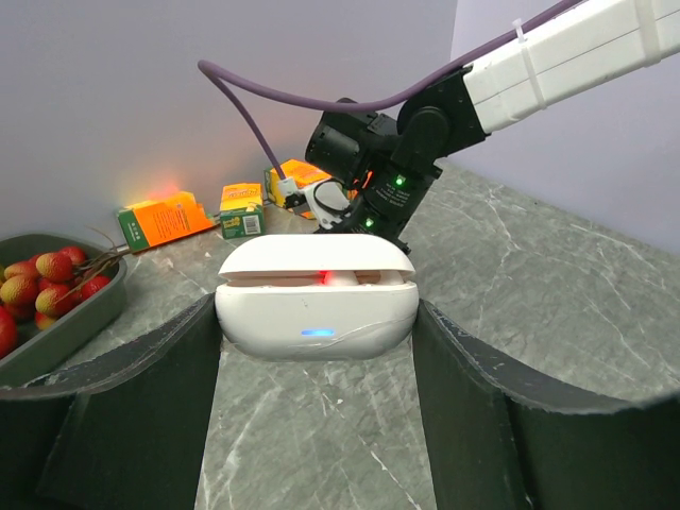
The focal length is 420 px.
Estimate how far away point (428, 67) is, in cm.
92.0
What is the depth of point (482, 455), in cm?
7.5
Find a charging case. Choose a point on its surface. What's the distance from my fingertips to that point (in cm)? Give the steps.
Where the fingertips would meet: at (322, 307), depth ≈ 14.9 cm
Charging case: at (303, 296), depth ≈ 12.9 cm
Forward = object depth − fingertip depth = 12.9 − 14.9 = -2.0 cm
Right of the fingertips ≈ -0.5 cm
Down from the fingertips ≈ -0.6 cm
Straight-line distance = √(forward² + right² + down²) = √((-2.0)² + (-0.5)² + (-0.6)²) = 2.1 cm
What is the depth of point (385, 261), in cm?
13.6
